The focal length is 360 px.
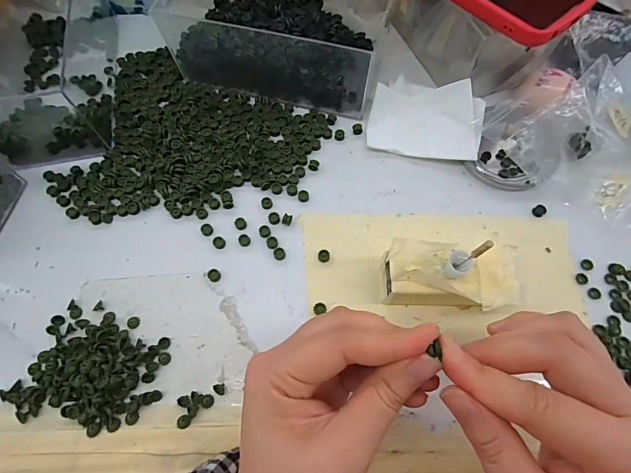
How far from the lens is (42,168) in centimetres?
29.8

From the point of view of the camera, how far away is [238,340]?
0.248m

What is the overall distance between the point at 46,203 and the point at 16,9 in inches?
8.59

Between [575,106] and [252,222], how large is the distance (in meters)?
0.254

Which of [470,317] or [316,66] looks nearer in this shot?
[470,317]

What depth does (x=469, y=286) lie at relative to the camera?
8.94 inches

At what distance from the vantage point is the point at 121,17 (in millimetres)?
372

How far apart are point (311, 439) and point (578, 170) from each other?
11.39 inches

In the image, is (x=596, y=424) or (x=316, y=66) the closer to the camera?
(x=596, y=424)

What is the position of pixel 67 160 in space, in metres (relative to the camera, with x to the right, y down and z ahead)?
(-0.207, -0.063, 0.302)

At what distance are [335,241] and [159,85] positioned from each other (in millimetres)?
222

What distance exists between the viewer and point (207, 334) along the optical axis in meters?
0.250

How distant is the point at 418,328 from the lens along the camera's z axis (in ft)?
0.533

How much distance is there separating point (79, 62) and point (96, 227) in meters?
0.181

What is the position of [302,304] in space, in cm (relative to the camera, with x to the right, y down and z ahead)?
(-0.9, 4.9, 25.7)

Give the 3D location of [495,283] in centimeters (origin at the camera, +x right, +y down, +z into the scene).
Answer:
(11.2, 2.9, 22.6)

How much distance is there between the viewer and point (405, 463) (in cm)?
21.8

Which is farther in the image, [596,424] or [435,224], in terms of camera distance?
[435,224]

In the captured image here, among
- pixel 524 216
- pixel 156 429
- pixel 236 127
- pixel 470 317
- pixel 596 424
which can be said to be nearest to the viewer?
pixel 596 424

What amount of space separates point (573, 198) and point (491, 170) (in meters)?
0.062

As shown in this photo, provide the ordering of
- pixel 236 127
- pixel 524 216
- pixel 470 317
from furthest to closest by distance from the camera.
1. pixel 236 127
2. pixel 524 216
3. pixel 470 317

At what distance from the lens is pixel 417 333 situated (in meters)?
0.161

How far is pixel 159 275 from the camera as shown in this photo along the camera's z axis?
0.268 metres
